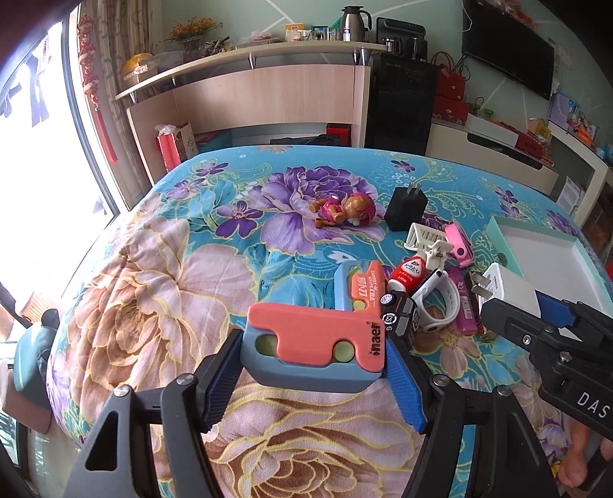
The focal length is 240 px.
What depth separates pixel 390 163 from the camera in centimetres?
39.4

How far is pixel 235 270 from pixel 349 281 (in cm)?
11.9

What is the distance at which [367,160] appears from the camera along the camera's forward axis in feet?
1.317

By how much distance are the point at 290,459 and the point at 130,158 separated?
1.588m

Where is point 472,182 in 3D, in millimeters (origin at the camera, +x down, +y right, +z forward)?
(-177, 328, 370)

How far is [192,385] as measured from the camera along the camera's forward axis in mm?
69

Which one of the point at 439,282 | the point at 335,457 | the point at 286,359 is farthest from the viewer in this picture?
the point at 439,282

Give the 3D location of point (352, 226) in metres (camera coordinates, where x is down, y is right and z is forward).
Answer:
(-0.054, 0.052, 0.286)

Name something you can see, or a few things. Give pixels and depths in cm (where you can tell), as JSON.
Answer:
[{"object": "coral-blue toy", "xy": [312, 344], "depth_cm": 10.6}, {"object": "thermos", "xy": [354, 23]}]

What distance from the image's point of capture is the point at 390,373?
0.320ft

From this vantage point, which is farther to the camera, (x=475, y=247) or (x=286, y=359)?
(x=475, y=247)

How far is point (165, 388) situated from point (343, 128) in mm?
1573

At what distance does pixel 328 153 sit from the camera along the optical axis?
42.7 cm

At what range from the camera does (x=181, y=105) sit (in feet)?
3.714

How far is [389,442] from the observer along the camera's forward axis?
0.435ft

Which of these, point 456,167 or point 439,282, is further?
point 456,167

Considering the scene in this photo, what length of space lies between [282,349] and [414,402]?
0.062 metres

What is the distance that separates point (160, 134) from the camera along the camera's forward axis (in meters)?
0.963
